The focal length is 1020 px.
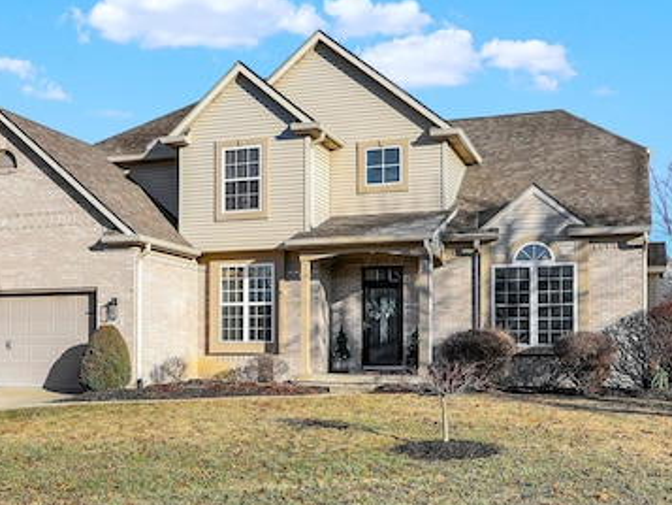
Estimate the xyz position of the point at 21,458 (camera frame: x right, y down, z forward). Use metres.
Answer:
(-4.14, 2.72, 13.23)

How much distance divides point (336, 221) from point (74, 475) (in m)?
14.1

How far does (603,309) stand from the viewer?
930 inches

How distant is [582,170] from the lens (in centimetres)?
2646

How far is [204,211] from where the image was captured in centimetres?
2552

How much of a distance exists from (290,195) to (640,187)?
8.42 meters

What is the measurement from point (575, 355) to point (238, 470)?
11.4m

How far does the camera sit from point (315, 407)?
57.6 feet

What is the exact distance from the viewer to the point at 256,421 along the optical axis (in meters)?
16.0

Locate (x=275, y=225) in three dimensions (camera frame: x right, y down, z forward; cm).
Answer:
(-148, -67, 2489)

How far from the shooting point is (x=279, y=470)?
12113mm

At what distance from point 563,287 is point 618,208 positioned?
7.58 feet

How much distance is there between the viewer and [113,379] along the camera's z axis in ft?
71.4

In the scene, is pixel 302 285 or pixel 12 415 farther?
pixel 302 285

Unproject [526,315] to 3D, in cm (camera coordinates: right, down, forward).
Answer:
(439, 145, 2406)

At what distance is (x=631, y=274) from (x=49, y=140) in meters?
14.2

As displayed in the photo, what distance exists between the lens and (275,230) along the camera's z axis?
24.9 meters

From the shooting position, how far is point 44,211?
2369cm

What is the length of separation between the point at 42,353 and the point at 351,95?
1000cm

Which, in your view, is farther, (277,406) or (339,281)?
(339,281)
